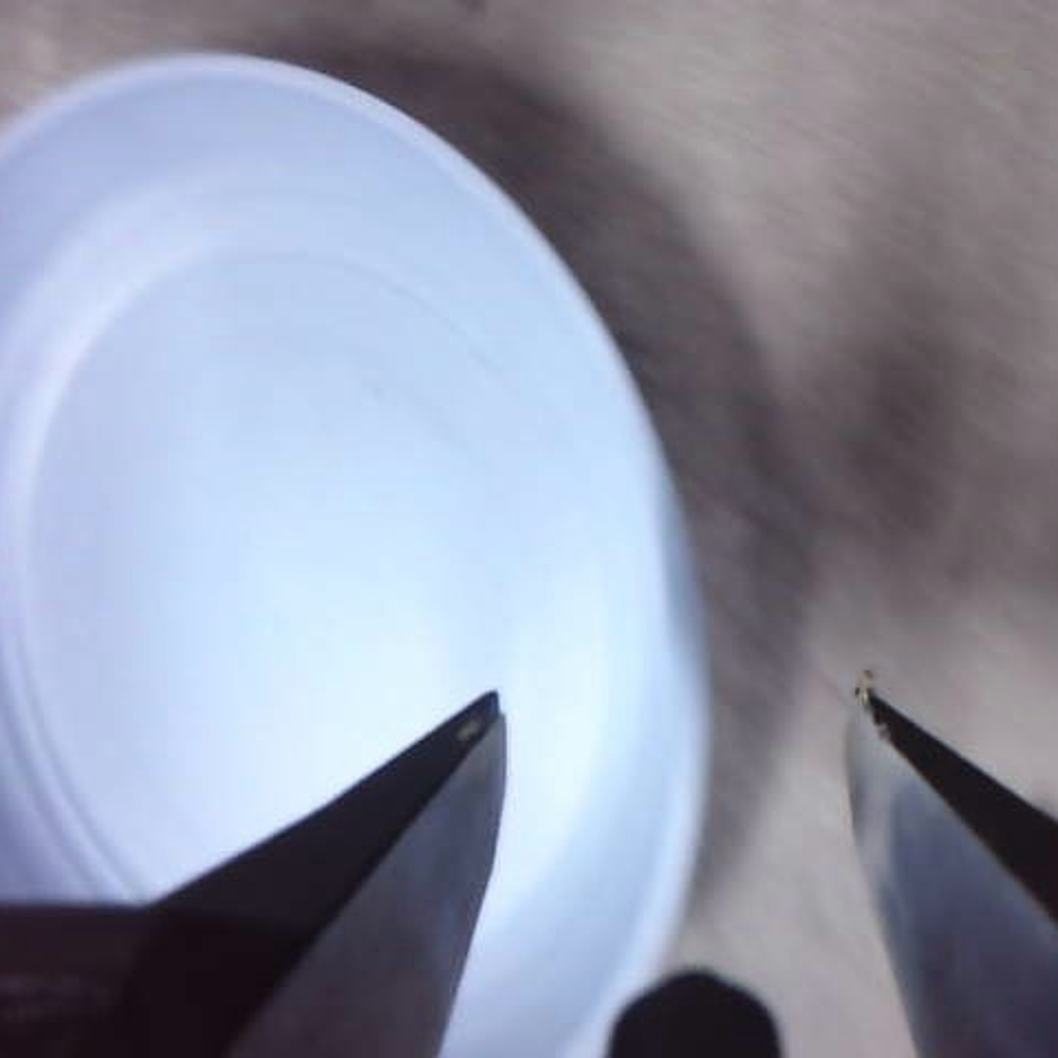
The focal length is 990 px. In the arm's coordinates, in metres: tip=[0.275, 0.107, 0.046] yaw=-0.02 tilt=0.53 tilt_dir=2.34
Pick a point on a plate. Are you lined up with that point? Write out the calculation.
Plate: pixel (316, 479)
Going straight down, the gripper lands at: (763, 676)
Offset right in the picture ≈ -0.093 m
Offset up in the picture ≈ 0.033 m
Picture right, in the arm's axes = (cos(yaw), sin(yaw)) = (cos(-0.02), sin(-0.02)) = (1.000, -0.020)
Picture up, in the arm's axes = (-sin(yaw), cos(yaw)) = (0.020, 1.000)
Move = offset right · picture right + offset up · picture up = -0.093 · (1.000, -0.020) + 0.033 · (0.020, 1.000) = (-0.092, 0.035) m
Target = tip + move = (0.275, 0.107) + (-0.092, 0.035) = (0.183, 0.142) m
Length of the move = √((-0.092)² + 0.035²) = 0.098 m
Lined up (within 0.02 m)? 0.098 ≥ 0.02, so no
